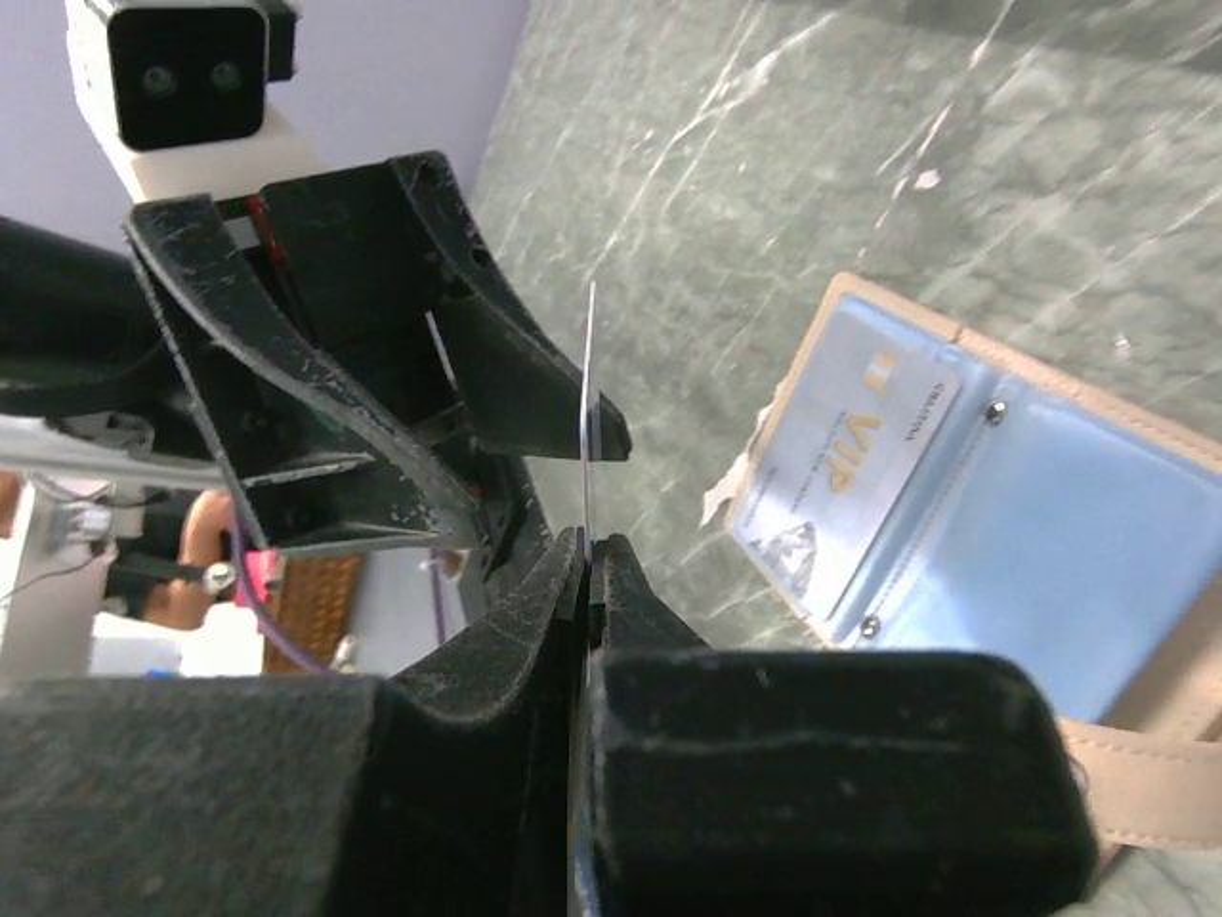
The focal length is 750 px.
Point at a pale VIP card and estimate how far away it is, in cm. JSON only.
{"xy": [867, 405], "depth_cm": 22.9}
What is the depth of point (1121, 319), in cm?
17.6
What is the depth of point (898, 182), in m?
0.24
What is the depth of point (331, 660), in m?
0.85
